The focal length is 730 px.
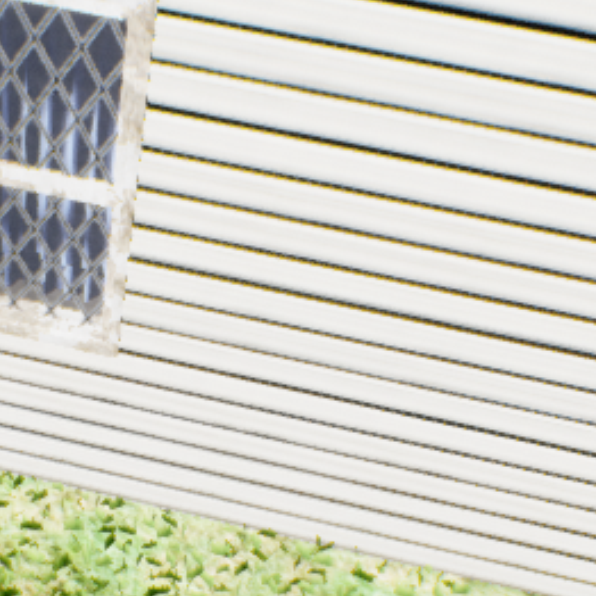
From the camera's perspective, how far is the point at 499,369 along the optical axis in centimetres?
349

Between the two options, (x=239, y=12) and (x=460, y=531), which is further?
(x=460, y=531)

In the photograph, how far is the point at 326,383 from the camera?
3556 millimetres

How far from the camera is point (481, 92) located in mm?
2947

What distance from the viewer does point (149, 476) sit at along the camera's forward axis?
12.7 feet

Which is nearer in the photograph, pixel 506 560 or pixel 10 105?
pixel 10 105

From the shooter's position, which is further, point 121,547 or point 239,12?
point 121,547

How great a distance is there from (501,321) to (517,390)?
38 cm

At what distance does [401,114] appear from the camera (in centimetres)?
298

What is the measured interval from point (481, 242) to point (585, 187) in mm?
401

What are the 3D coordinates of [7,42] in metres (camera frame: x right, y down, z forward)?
(-1.26, -1.08, 3.16)

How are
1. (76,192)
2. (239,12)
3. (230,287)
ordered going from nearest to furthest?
(239,12)
(76,192)
(230,287)

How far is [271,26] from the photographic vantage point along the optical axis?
9.32ft

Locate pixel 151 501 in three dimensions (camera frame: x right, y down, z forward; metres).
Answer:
(-0.85, 1.17, 3.97)

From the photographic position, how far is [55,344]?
11.4ft

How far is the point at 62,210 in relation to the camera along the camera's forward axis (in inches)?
141

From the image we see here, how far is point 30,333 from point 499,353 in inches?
86.3

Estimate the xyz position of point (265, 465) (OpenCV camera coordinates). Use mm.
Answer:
(-189, 902, 3812)

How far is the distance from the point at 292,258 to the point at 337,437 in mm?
1010

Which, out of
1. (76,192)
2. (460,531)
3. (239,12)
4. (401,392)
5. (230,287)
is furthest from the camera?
(460,531)

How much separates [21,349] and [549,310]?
2.44 meters

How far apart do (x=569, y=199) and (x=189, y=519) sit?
2.44m

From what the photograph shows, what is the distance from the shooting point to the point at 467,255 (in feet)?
10.6
